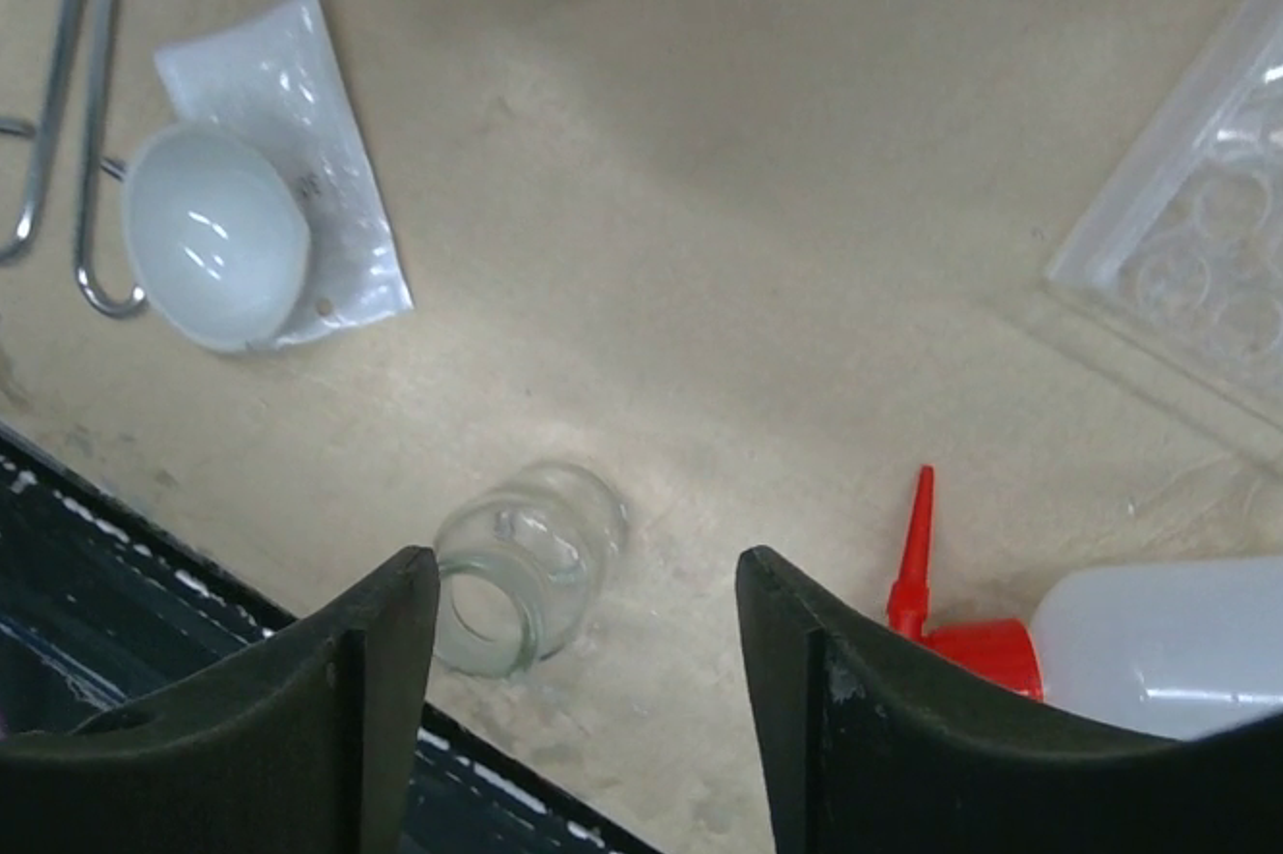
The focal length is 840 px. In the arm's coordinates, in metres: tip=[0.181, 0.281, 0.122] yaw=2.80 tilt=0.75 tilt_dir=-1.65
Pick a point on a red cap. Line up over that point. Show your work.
Red cap: at (986, 646)
Going straight down, the gripper lands at: (676, 464)
Gap right in the picture ~ 0.085 m
Gap up in the picture ~ -0.038 m
Picture right, in the arm's axes = (cos(yaw), sin(yaw)) = (cos(2.80), sin(2.80)) = (-0.942, 0.335)
Picture up, in the arm's axes = (-sin(yaw), cos(yaw)) = (-0.335, -0.942)
Move = gap right * picture right + gap up * picture up = 0.085 * (-0.942, 0.335) + (-0.038) * (-0.335, -0.942) = (-0.067, 0.064) m
Goal = tip + move = (0.181, 0.281) + (-0.067, 0.064) = (0.114, 0.345) m
Length of the move = sqrt((-0.067)**2 + 0.064**2) = 0.093 m
Lined up to begin with (within 0.02 m)? 0.093 >= 0.02, so no
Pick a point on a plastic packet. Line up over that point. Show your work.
Plastic packet: at (252, 78)
Going straight down, the gripper lands at: (676, 464)
Gap right in the picture ~ -0.129 m
Gap up in the picture ~ 0.117 m
Picture right, in the arm's axes = (cos(yaw), sin(yaw)) = (cos(2.80), sin(2.80)) = (-0.942, 0.335)
Picture up, in the arm's axes = (-sin(yaw), cos(yaw)) = (-0.335, -0.942)
Move = gap right * picture right + gap up * picture up = -0.129 * (-0.942, 0.335) + 0.117 * (-0.335, -0.942) = (0.082, -0.153) m
Goal = tip + move = (0.181, 0.281) + (0.082, -0.153) = (0.263, 0.128) m
Length of the move = sqrt(0.082**2 + (-0.153)**2) = 0.174 m
Lined up to begin with (within 0.02 m)? 0.174 >= 0.02, so no
